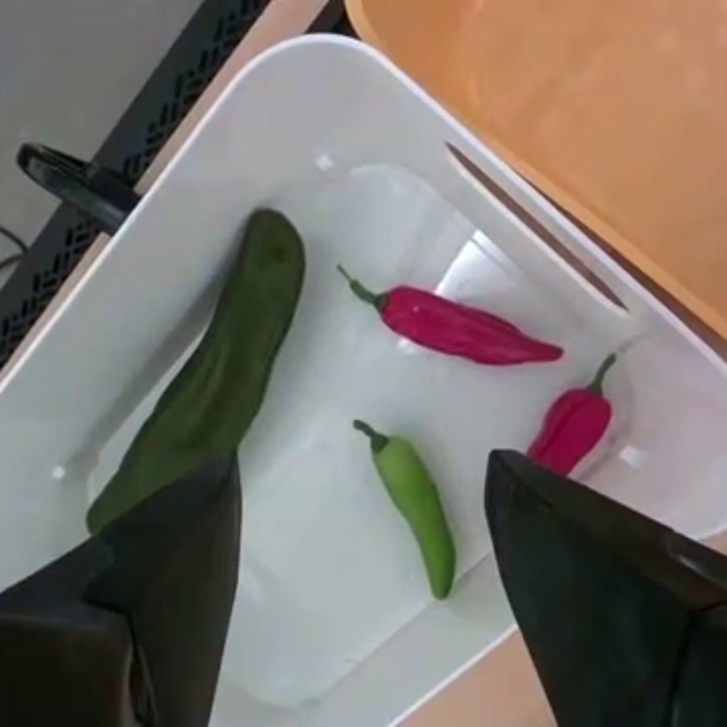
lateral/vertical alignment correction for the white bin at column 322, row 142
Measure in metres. left: 0.005 m, up: 0.053 m
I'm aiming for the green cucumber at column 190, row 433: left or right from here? left
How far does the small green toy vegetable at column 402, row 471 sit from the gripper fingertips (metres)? 0.101 m
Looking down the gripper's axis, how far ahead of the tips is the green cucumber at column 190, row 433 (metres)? 0.090 m
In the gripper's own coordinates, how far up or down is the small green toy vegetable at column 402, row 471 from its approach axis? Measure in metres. down: 0.046 m
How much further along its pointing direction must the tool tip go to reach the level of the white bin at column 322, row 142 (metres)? 0.101 m
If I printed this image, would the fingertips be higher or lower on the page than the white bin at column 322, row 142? lower
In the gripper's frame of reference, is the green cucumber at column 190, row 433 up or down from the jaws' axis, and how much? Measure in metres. down: 0.033 m
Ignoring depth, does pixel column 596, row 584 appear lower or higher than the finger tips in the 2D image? lower
